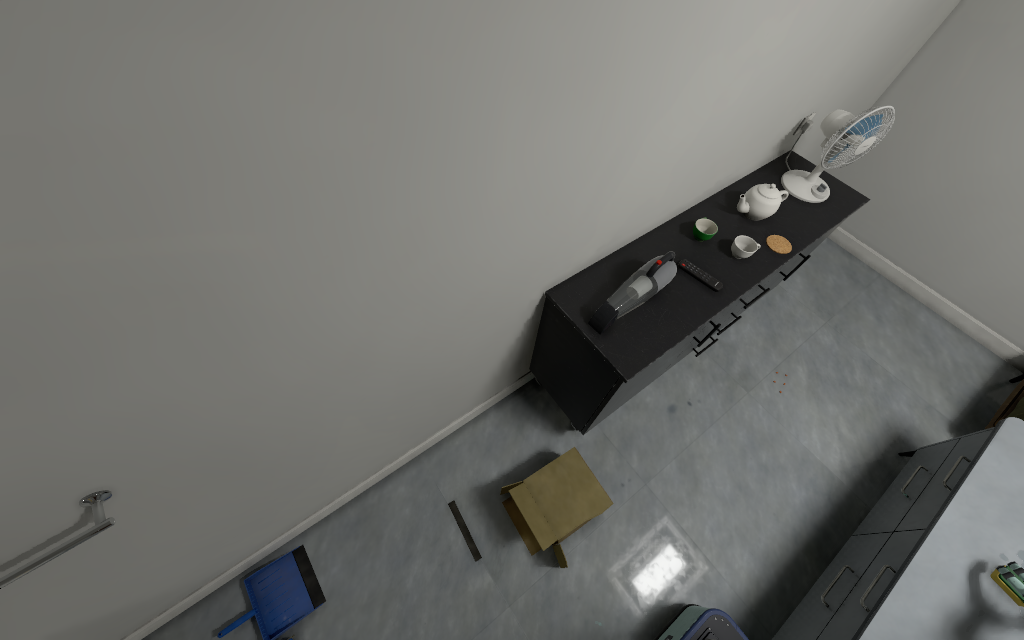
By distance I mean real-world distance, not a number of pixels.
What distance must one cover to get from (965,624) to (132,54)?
2272mm

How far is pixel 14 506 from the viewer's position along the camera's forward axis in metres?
0.720

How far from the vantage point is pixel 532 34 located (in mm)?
659

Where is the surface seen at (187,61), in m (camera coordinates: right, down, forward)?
(-0.350, -0.278, 0.432)

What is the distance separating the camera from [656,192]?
4.598 ft

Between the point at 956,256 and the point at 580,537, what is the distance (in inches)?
107.31

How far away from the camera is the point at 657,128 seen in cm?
110.1

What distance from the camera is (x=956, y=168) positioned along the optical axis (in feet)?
7.145

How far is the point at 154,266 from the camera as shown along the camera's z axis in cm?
56.5

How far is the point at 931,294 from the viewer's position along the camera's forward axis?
99.23 inches

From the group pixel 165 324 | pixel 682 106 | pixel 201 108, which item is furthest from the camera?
pixel 682 106

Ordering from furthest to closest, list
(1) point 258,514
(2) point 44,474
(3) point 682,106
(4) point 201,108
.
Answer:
1. (1) point 258,514
2. (3) point 682,106
3. (2) point 44,474
4. (4) point 201,108

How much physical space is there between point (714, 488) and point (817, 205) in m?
1.366

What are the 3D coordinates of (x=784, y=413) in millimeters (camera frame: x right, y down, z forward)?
(1443, 495, 2121)

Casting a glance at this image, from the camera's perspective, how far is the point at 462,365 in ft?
4.846

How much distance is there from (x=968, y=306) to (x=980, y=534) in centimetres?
177.1

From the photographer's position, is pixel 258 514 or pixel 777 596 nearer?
pixel 258 514

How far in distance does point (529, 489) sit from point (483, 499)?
27.6 centimetres

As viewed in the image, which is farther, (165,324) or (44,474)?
(44,474)

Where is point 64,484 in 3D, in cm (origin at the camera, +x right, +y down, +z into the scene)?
(-84.0, 30.9, 75.2)

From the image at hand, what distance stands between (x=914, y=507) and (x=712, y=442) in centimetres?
73.6

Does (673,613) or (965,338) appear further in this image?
(965,338)

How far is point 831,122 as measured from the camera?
160.8 centimetres
